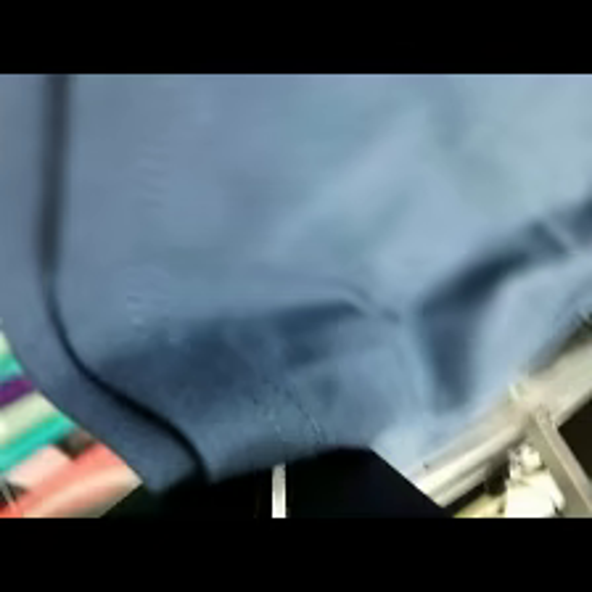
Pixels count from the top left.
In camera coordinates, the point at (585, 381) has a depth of 62.7 centimeters.
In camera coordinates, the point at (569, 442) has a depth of 69.2 centimeters.
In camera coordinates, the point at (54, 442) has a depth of 20.1 centimeters.
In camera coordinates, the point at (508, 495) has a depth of 73.7 centimeters.
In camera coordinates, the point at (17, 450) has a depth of 19.4 centimeters.
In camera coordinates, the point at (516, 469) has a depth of 71.0 centimeters.
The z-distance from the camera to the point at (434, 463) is 49.1 centimeters.
